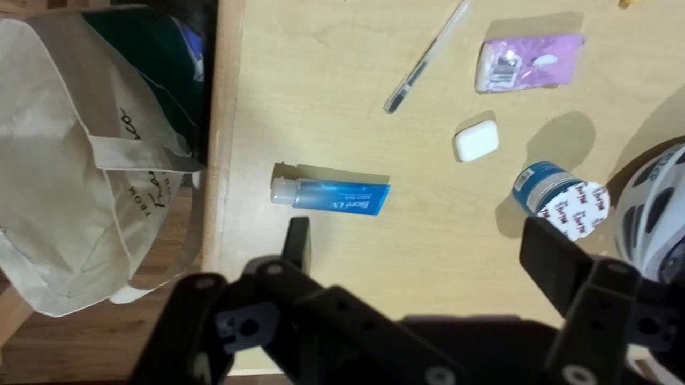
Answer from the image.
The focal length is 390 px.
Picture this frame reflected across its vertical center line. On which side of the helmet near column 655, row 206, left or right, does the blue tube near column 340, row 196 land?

Right.

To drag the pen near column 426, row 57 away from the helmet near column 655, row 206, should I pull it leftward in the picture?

Yes.

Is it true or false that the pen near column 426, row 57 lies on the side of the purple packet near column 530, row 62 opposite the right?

True.

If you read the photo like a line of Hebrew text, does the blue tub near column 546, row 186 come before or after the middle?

Before.

